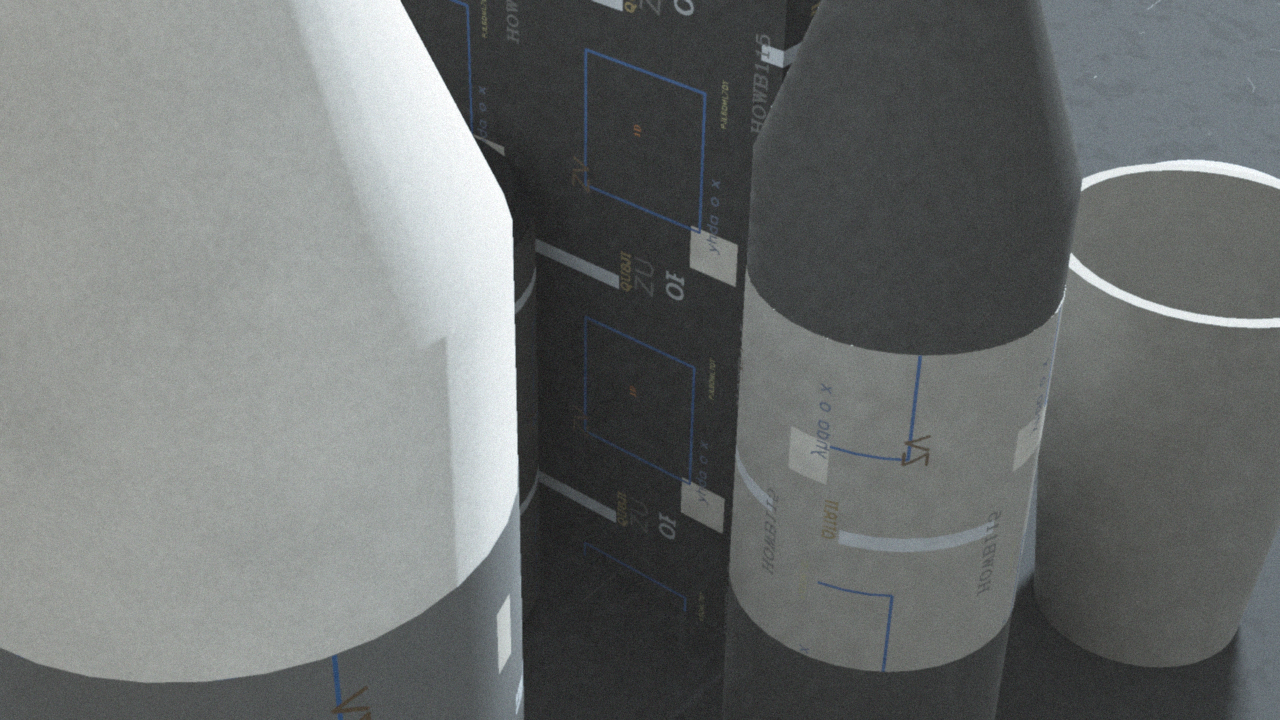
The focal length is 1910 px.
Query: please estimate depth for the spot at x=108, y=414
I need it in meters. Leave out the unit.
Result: 0.195
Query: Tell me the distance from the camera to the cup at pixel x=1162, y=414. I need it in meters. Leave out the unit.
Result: 0.394
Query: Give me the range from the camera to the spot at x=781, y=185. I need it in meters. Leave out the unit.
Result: 0.337
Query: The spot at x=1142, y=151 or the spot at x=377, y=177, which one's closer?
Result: spot at x=377, y=177
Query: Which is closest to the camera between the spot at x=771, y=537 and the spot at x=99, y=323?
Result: spot at x=99, y=323
